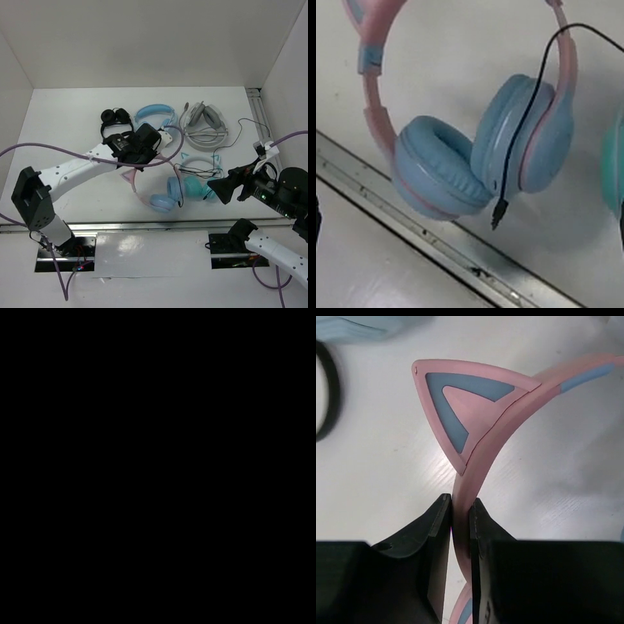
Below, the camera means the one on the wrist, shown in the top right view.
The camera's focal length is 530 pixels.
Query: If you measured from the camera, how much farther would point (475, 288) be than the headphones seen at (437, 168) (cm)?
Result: 12.2
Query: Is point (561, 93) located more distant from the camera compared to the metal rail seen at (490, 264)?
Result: No.
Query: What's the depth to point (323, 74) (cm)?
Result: 63.0
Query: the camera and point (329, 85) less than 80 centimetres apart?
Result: Yes.
